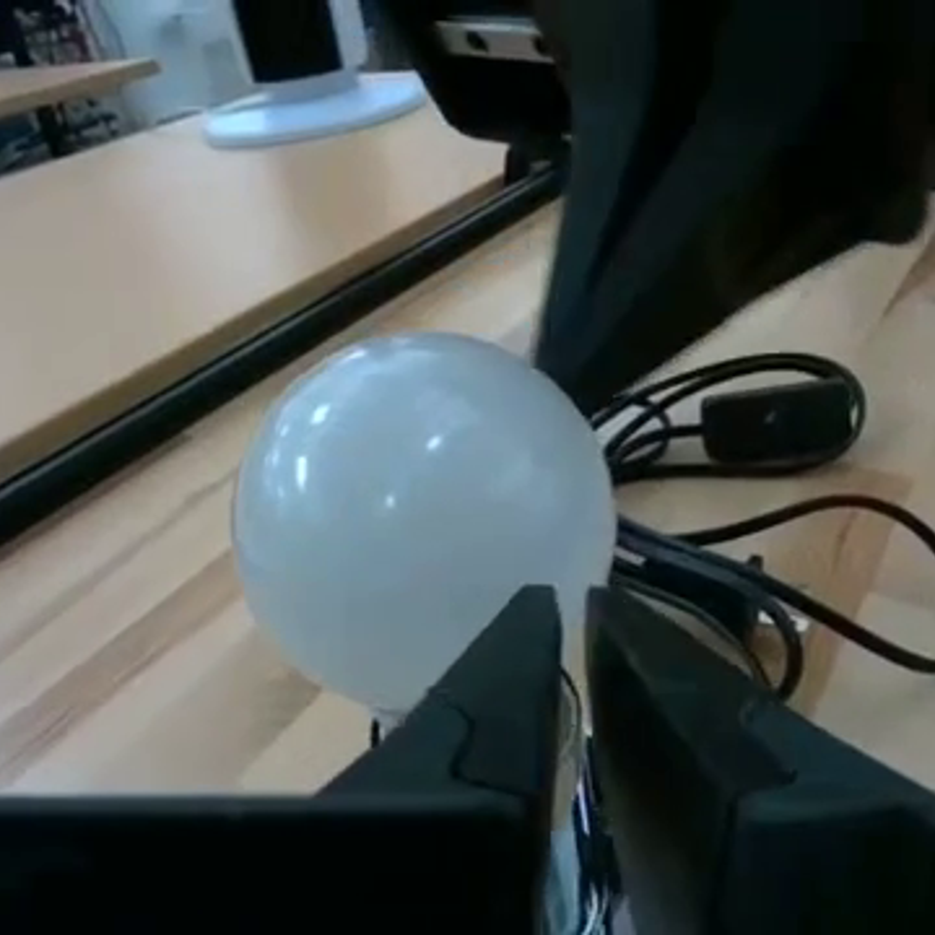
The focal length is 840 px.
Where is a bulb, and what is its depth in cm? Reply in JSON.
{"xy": [422, 497], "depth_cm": 11.5}
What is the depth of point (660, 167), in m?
0.151
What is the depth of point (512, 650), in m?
0.084
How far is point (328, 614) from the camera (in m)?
0.116
